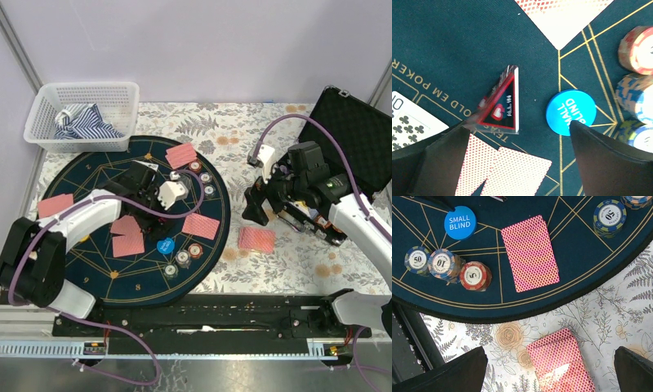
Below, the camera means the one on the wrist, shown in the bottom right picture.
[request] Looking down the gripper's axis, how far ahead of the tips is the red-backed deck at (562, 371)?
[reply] 5.9 cm from the fingertips.
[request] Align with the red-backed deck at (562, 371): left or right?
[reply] Confirmed: right.
